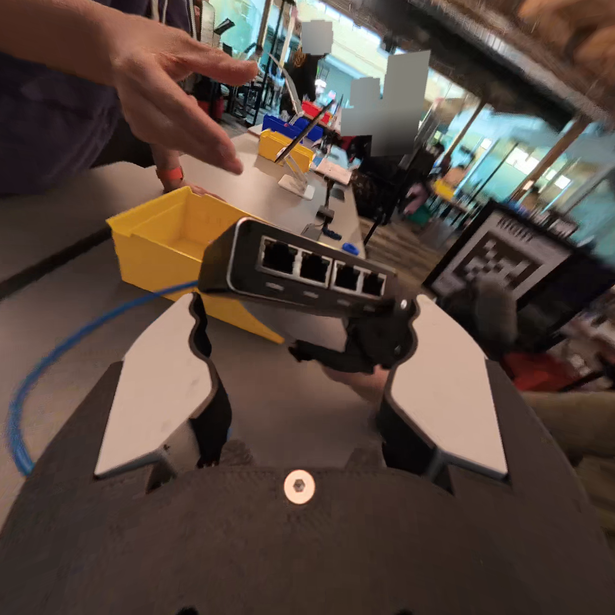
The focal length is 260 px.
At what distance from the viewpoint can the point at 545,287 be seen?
646 mm

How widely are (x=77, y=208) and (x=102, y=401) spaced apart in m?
0.584

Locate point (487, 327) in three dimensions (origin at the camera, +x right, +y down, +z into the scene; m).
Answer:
(0.101, 0.011, 0.145)

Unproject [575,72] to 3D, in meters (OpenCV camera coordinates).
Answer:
(4.357, -3.816, 4.191)

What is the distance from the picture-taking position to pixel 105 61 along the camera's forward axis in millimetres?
251

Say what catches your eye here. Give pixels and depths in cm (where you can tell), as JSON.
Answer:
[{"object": "black switch", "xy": [299, 269], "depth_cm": 9.8}, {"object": "yellow bin", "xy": [159, 246], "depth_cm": 33.6}, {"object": "fiducial marker board", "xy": [499, 259], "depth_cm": 70.1}, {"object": "blue ethernet cord", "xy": [50, 359]}, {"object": "grey table", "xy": [66, 213], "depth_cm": 45.2}]

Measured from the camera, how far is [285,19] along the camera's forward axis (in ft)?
15.380

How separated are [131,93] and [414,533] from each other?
328mm

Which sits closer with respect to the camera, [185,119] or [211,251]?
[211,251]

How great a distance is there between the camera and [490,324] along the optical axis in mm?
145

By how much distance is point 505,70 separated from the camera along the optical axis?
15.088ft

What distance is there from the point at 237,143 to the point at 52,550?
5.480 ft

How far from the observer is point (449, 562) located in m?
0.041

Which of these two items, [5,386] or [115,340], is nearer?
[5,386]

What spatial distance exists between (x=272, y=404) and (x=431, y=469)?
0.314 metres

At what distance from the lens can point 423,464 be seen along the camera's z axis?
0.206ft

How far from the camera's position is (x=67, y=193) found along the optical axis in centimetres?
49.1

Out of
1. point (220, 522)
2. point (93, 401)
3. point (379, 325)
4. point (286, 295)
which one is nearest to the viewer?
point (220, 522)
